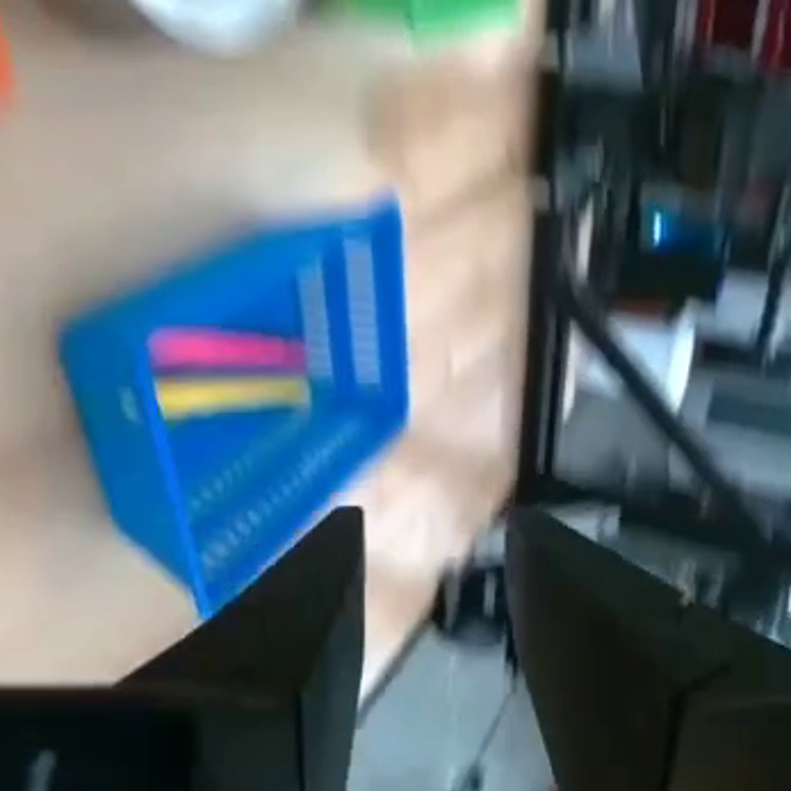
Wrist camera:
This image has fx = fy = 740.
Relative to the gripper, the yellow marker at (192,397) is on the left.
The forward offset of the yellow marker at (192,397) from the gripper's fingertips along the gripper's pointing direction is 18.1 centimeters.
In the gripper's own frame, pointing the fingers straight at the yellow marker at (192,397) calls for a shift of 8.2 centimeters to the left and 3.7 centimeters down.
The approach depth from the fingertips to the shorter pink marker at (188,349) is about 17.5 centimeters.
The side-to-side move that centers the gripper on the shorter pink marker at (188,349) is 8.1 centimeters to the left.
